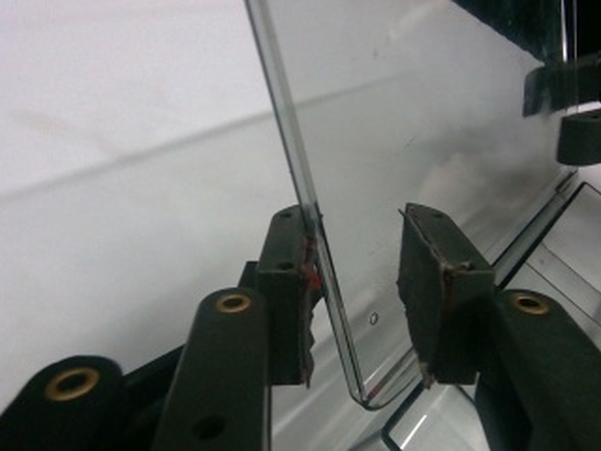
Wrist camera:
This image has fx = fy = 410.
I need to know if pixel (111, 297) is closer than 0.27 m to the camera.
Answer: yep
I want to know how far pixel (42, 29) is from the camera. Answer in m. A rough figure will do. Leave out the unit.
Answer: 0.23
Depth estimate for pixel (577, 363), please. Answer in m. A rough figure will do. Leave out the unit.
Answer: 0.05
